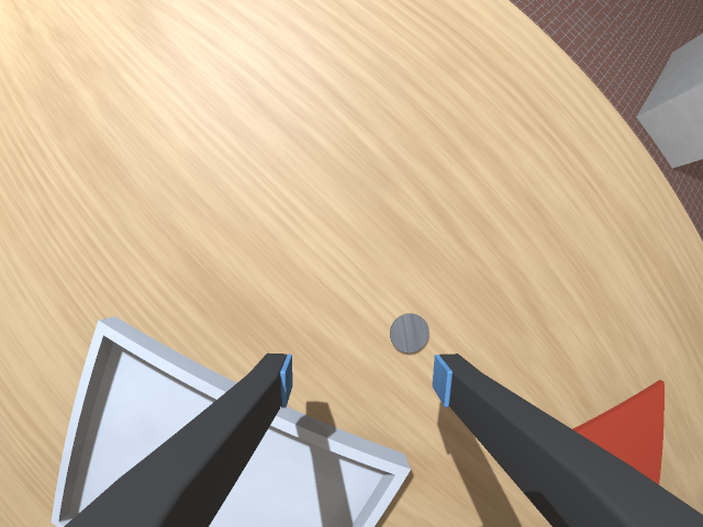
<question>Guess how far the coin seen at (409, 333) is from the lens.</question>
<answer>7.2 in.</answer>
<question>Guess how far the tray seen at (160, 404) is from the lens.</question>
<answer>6.8 in.</answer>
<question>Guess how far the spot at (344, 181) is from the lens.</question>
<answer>7.2 in.</answer>
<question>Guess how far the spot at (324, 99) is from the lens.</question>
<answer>7.2 in.</answer>
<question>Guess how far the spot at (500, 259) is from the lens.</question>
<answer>7.4 in.</answer>
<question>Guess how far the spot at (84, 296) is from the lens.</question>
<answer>6.8 in.</answer>
